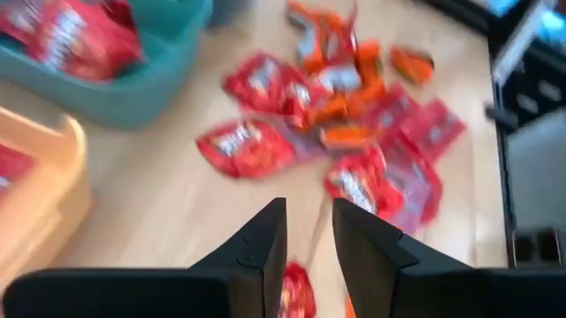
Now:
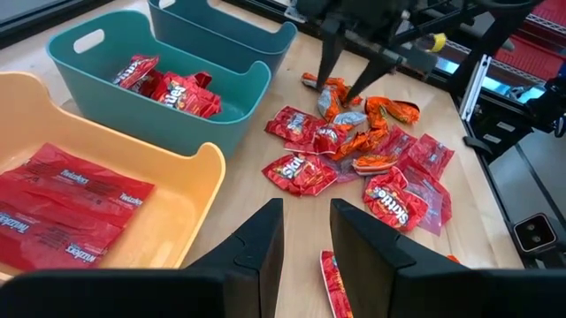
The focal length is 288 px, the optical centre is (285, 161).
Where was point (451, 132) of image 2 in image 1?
[472, 98]
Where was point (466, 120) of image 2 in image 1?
[498, 82]
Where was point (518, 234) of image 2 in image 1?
[516, 244]
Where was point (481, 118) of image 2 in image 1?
[520, 81]
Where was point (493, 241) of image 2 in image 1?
[481, 248]
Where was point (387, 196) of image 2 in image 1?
[354, 184]
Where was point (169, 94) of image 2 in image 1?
[63, 32]
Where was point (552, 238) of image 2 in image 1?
[556, 256]
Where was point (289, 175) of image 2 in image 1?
[229, 149]
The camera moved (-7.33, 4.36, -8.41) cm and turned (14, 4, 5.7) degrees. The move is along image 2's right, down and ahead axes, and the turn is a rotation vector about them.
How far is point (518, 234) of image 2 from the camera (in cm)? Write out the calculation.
Same point in image 1: (516, 244)
Lens distortion: small
Without the rotation = (516, 244) rotated by (-14, -4, -5.7) degrees = (515, 296)
Parallax in y = 296 − 234 = 62 px
Pixels from centre = 296 − 161 = 135 px
Depth = (focal length × move down − pixels from centre × move ahead) ÷ parallax = (288 × 4.36 − 135 × (-8.41)) ÷ 62 = (1255.68 − (-1135.35)) ÷ 62 = 2391.03 ÷ 62 = 38.6 cm
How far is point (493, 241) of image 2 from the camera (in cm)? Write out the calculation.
Same point in image 1: (481, 248)
Lens distortion: small
Without the rotation = (481, 248) rotated by (-14, -4, -5.7) degrees = (482, 305)
Parallax in y = 305 − 241 = 64 px
Pixels from centre = 305 − 161 = 144 px
Depth = (focal length × move down − pixels from centre × move ahead) ÷ parallax = (288 × 4.36 − 144 × (-8.41)) ÷ 64 = (1255.68 − (-1211.04)) ÷ 64 = 2466.72 ÷ 64 = 38.5 cm
